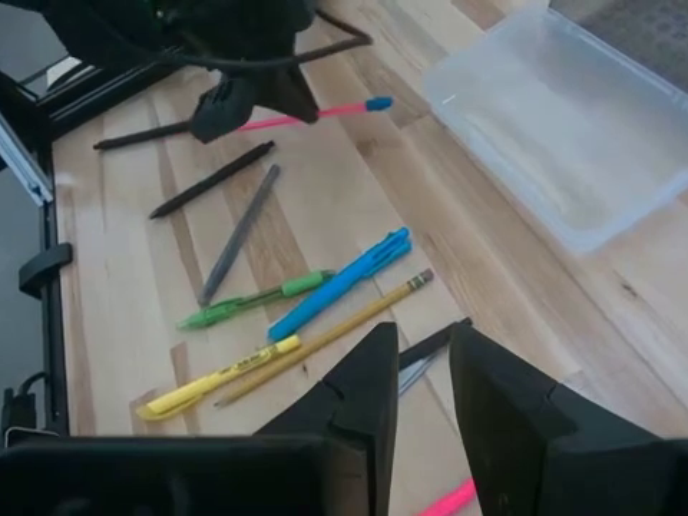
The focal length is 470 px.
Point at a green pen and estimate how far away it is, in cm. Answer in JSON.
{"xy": [227, 308], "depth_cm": 38.3}
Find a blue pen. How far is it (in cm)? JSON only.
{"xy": [393, 248], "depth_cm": 36.5}
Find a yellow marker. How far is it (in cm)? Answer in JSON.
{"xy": [166, 406], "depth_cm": 35.2}
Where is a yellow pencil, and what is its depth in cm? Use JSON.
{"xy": [265, 373], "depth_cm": 34.7}
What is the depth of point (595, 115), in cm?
38.2
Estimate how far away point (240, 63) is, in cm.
34.3
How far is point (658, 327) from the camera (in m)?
0.29
